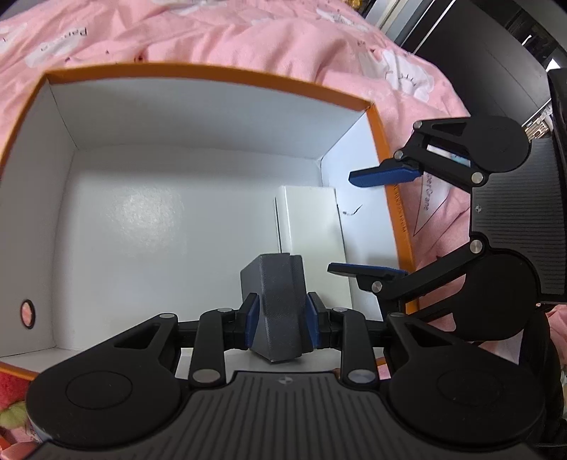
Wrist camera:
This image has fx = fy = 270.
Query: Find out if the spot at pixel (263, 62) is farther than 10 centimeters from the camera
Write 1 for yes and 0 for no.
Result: 1
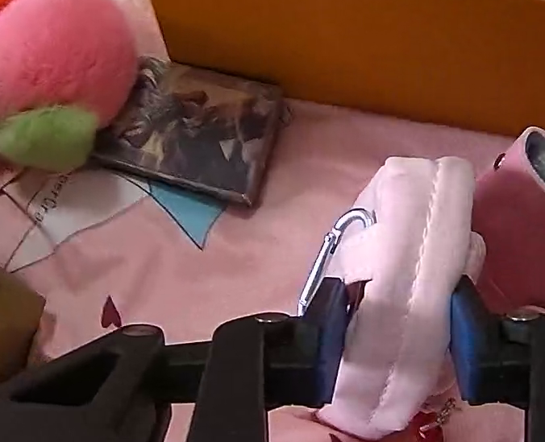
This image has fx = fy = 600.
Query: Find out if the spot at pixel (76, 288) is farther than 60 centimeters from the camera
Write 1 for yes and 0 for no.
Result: 0
